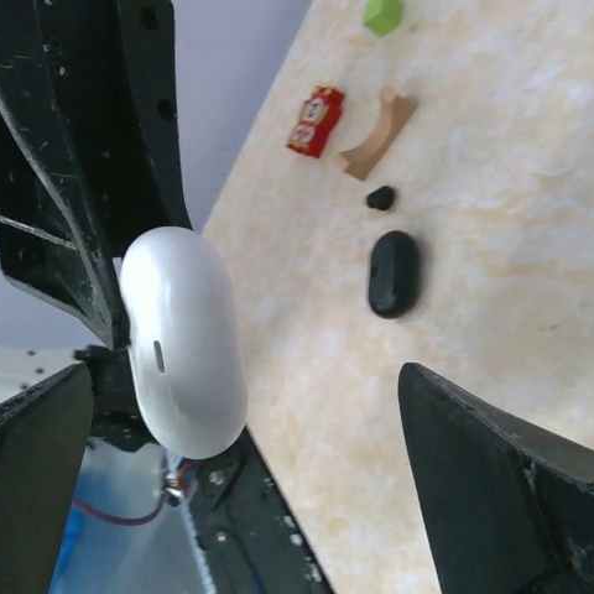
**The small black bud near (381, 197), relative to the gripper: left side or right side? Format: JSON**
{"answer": "right"}

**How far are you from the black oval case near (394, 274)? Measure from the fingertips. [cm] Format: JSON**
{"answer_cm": 25}

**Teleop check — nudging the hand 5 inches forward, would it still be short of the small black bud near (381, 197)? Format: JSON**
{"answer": true}

